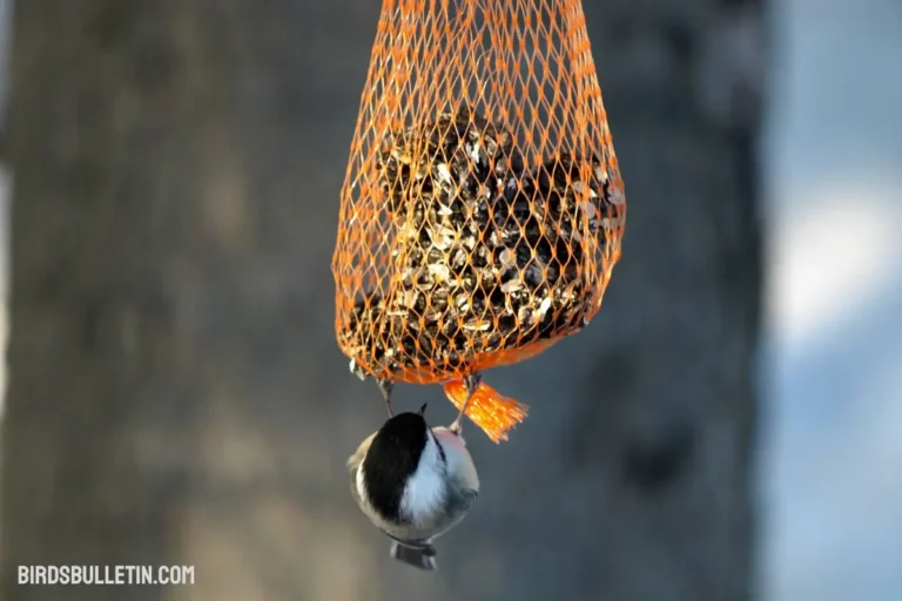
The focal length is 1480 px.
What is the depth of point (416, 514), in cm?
71.6
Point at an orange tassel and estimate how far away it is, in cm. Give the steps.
Pixel: (487, 409)
Edge pixels: (445, 386), (518, 423)
Size in pixels = √((518 − 445)² + (423 − 386)²) = 82 px
Physical size ≈ 4.4 cm
Distance = focal length × physical size / size in pixels = 1480 × 4.4 / 82 = 79.4 cm
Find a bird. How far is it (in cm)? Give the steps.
Pixel: (414, 484)
Edge pixels: (411, 411), (417, 567)
Size in pixels = √((417 − 411)² + (567 − 411)²) = 156 px
Physical size ≈ 7.6 cm
Distance = focal length × physical size / size in pixels = 1480 × 7.6 / 156 = 72.1 cm
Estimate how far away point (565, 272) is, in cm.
75.9
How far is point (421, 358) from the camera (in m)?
0.76
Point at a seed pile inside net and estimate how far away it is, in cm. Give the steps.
Pixel: (479, 245)
Edge pixels: (381, 367), (557, 154)
Size in pixels = √((557 − 381)² + (367 − 154)²) = 276 px
Physical size ≈ 14.2 cm
Distance = focal length × physical size / size in pixels = 1480 × 14.2 / 276 = 76.1 cm
